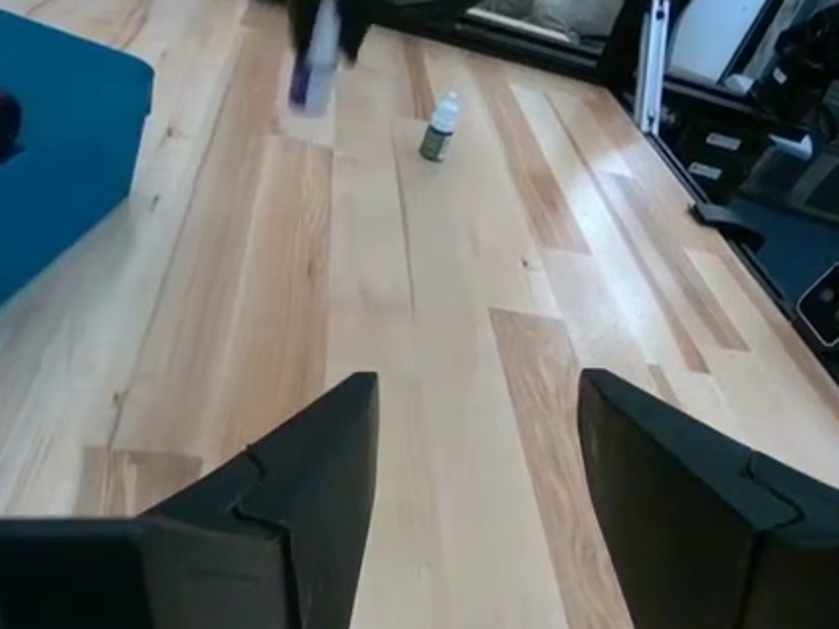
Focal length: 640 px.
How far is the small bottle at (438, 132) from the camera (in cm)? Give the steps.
Actual size ≈ 4.9 cm
Endpoints: (430, 159), (452, 94)
Size in pixels = √((452 − 430)² + (159 − 94)²) = 69 px
Depth = focal length × actual size / size in pixels = 640 × 4.9 / 69 = 45.4 cm
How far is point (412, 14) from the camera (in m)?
0.689
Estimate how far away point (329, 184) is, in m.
0.404
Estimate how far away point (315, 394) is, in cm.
27.2
